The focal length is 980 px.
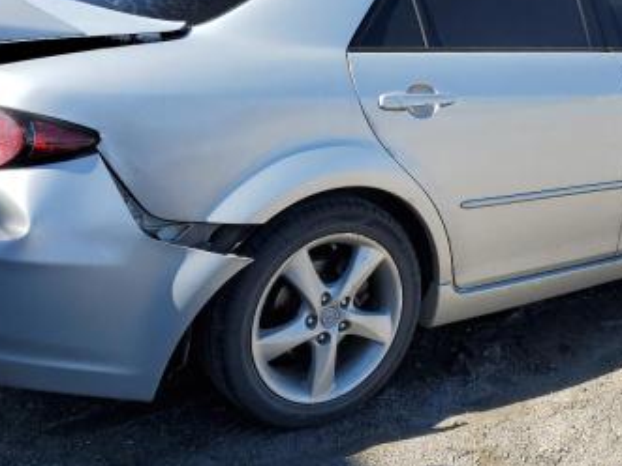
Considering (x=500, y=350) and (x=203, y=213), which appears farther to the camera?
(x=500, y=350)

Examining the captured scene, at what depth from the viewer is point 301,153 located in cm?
269

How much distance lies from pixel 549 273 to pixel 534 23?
86cm

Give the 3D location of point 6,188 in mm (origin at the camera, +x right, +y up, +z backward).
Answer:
(-747, 112, -2485)

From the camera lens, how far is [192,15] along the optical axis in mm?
2797

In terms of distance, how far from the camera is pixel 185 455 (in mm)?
2889

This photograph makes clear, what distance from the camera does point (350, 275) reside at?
2906mm

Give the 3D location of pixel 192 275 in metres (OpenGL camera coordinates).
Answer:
(-0.31, -0.11, -2.60)

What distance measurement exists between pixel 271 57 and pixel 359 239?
1.94ft

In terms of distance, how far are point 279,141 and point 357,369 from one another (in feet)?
2.61

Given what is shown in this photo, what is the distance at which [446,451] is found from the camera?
2.90 meters

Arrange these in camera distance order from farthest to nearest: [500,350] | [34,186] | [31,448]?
[500,350] → [31,448] → [34,186]

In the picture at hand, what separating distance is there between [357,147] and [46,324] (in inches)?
37.2

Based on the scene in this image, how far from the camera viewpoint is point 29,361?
2605 mm

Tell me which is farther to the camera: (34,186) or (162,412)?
(162,412)

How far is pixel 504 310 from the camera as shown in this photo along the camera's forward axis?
362 centimetres

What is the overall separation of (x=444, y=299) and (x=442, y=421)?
14.8 inches

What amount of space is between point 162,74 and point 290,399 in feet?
3.35

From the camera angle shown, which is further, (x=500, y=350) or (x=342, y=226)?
(x=500, y=350)

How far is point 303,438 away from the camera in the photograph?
297 centimetres

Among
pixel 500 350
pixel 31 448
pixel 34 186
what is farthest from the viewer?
pixel 500 350

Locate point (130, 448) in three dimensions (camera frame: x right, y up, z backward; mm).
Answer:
(-512, -612, -2924)

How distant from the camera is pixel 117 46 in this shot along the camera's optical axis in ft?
8.65
